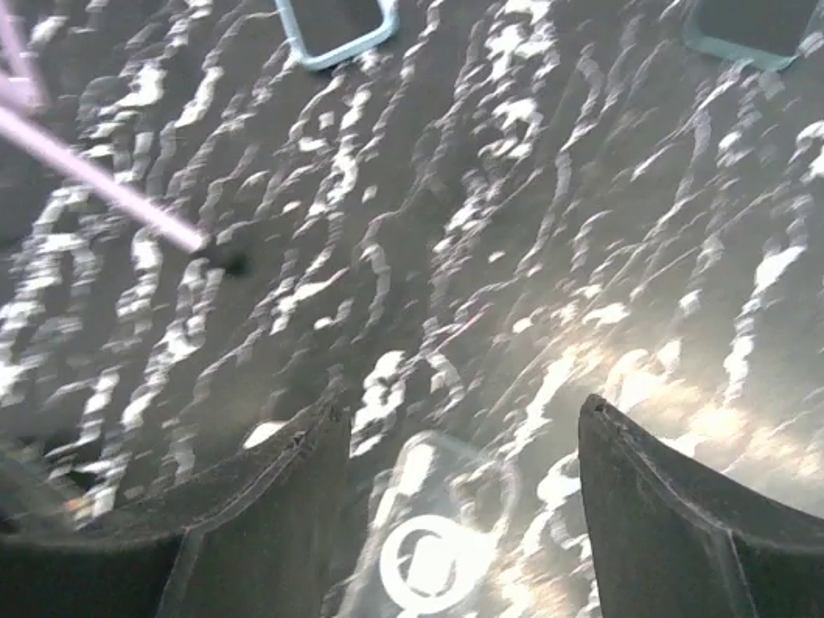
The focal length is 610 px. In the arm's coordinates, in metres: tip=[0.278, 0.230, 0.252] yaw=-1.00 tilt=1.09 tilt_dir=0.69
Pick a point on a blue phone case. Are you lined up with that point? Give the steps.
Blue phone case: at (391, 21)
Spot straight below the gripper: (545, 442)
Gap right in the image ≈ -0.103 m
Gap up in the image ≈ 0.297 m
Image right, in the arm's axes = (cos(yaw), sin(yaw)) = (cos(-1.00), sin(-1.00)) = (0.540, -0.841)
Image up, in the arm's axes = (-sin(yaw), cos(yaw)) = (0.841, 0.540)
Move = gap right × image right + gap up × image up = -0.103 × (0.540, -0.841) + 0.297 × (0.841, 0.540) = (0.194, 0.247) m
New position = tip + move = (0.278, 0.230) + (0.194, 0.247) = (0.472, 0.477) m
Distance to move = √(0.194² + 0.247²) = 0.314 m
Lined up (within 0.02 m)? 0.314 ≥ 0.02, so no
